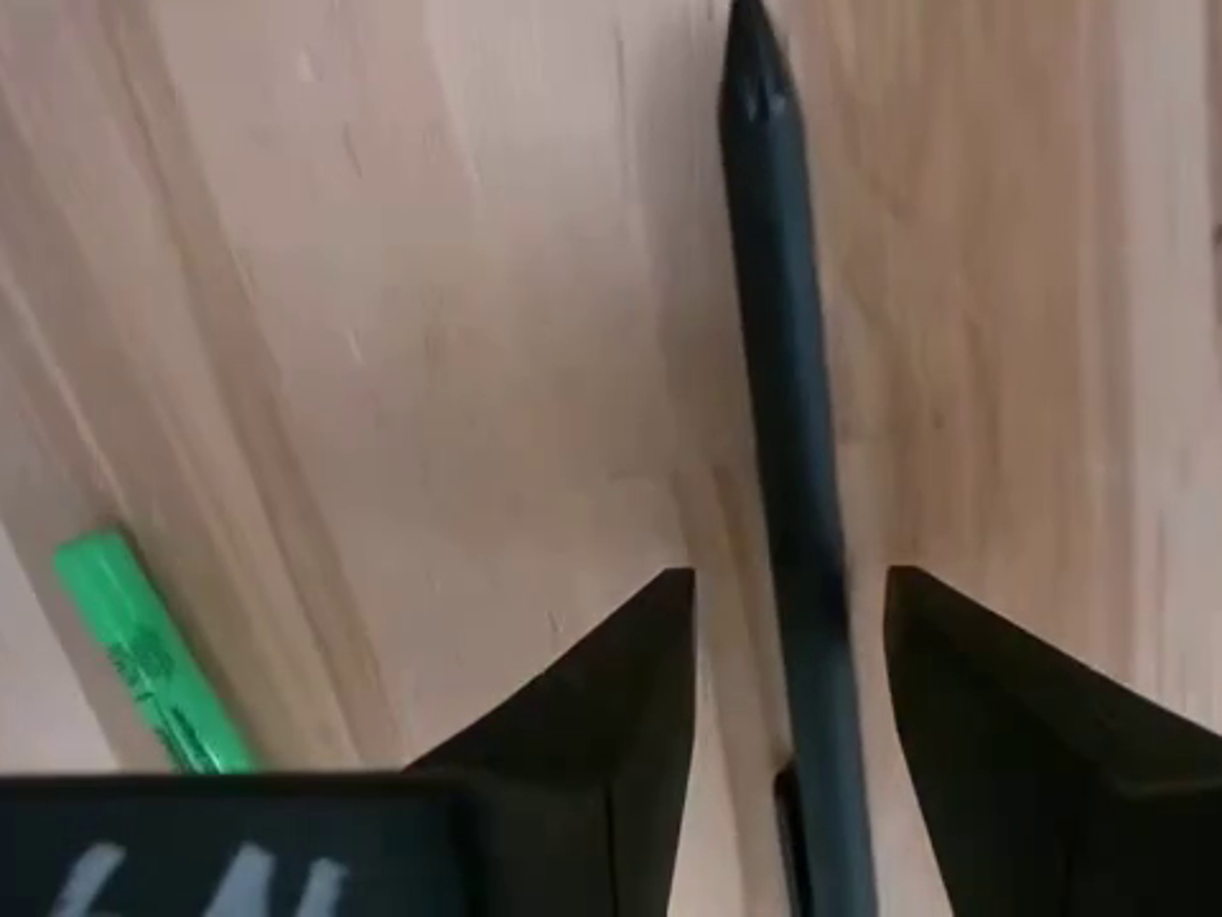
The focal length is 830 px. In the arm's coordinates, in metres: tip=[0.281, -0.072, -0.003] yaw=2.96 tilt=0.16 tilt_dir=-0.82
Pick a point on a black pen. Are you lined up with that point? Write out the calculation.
Black pen: at (782, 383)
Where the gripper would land: (802, 592)
Error right in the image ≈ -0.003 m
Error up in the image ≈ 0.029 m
Image right, in the arm's axes = (cos(yaw), sin(yaw)) = (cos(2.96), sin(2.96)) = (-0.984, 0.181)
Image up, in the arm's axes = (-sin(yaw), cos(yaw)) = (-0.181, -0.984)
Move = error right · image right + error up · image up = -0.003 · (-0.984, 0.181) + 0.029 · (-0.181, -0.984) = (-0.002, -0.029) m
New position = tip + move = (0.281, -0.072) + (-0.002, -0.029) = (0.279, -0.101) m
Length of the move = √((-0.002)² + (-0.029)²) = 0.029 m
Lined up (within 0.02 m)? 0.029 ≥ 0.02, so no
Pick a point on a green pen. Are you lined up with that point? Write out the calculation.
Green pen: at (151, 648)
Where the gripper would land: (802, 592)
Error right in the image ≈ -0.099 m
Error up in the image ≈ -0.014 m
Image right, in the arm's axes = (cos(yaw), sin(yaw)) = (cos(2.96), sin(2.96)) = (-0.984, 0.181)
Image up, in the arm's axes = (-sin(yaw), cos(yaw)) = (-0.181, -0.984)
Move = error right · image right + error up · image up = -0.099 · (-0.984, 0.181) + (-0.014) · (-0.181, -0.984) = (0.100, -0.004) m
New position = tip + move = (0.281, -0.072) + (0.100, -0.004) = (0.381, -0.076) m
Length of the move = √(0.100² + (-0.004)²) = 0.100 m
Lined up (within 0.02 m)? 0.100 ≥ 0.02, so no
